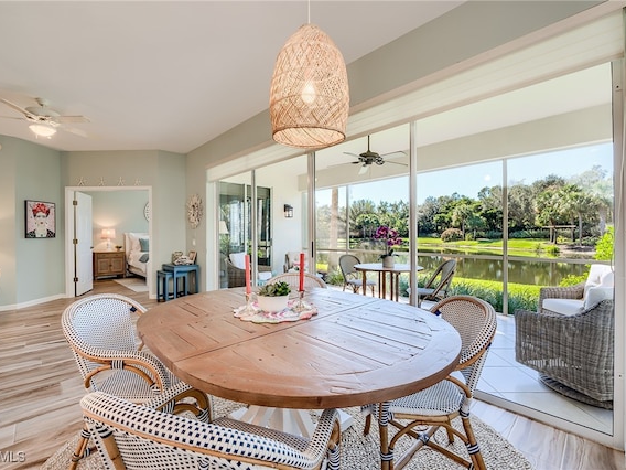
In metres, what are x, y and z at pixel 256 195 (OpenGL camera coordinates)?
(-0.94, 0.64, -4.97)

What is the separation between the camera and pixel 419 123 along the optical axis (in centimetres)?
370

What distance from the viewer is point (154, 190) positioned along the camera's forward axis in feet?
18.9

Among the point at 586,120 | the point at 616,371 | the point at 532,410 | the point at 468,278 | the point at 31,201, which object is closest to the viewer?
the point at 616,371

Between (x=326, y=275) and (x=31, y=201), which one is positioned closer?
(x=326, y=275)

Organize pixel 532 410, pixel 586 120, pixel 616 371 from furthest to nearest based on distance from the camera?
pixel 586 120, pixel 532 410, pixel 616 371

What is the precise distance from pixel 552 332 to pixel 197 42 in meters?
3.60

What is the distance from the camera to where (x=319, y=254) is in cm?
376

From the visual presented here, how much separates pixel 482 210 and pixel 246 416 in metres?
3.82

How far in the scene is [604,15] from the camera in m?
1.74

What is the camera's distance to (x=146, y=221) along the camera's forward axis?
30.2 ft

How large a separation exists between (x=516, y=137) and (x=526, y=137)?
0.12 m

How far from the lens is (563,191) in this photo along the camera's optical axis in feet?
11.0

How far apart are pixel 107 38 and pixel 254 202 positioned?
2869 millimetres

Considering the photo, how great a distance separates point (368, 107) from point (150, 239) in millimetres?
4792

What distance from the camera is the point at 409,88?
249cm

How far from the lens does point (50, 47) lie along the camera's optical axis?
2.49 m

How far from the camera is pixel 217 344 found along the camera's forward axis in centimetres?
126

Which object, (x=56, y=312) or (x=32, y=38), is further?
(x=56, y=312)

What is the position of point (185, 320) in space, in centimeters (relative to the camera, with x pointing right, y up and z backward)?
(-68, -45, -160)

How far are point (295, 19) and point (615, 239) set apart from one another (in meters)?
2.47

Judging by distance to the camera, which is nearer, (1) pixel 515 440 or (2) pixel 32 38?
(1) pixel 515 440

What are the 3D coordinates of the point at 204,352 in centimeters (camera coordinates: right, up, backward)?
(-43, -46, -118)
